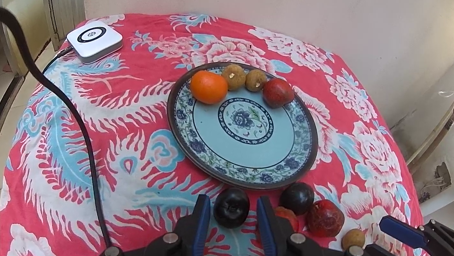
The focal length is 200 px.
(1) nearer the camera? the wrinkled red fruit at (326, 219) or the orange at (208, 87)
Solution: wrinkled red fruit
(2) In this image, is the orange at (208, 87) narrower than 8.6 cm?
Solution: Yep
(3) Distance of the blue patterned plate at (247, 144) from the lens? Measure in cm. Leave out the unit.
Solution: 17.4
